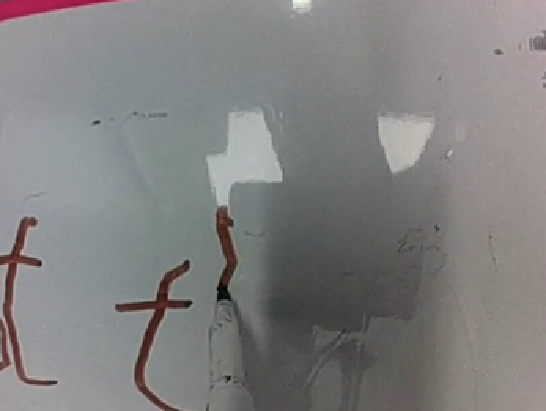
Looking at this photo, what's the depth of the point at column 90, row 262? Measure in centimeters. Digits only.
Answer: 14.2
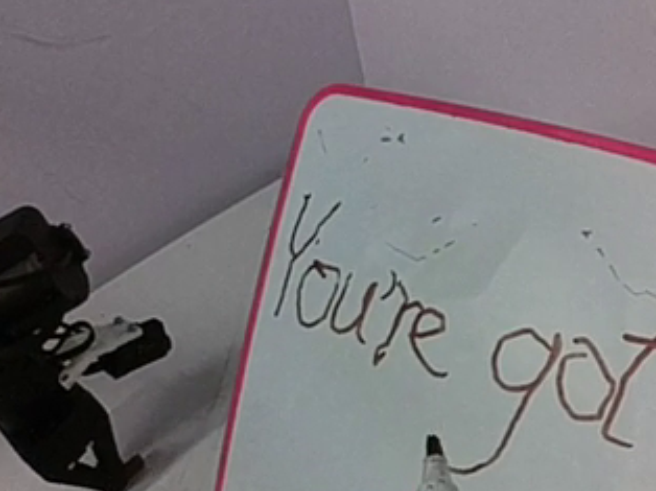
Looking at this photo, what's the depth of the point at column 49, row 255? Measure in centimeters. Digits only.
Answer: 42.6
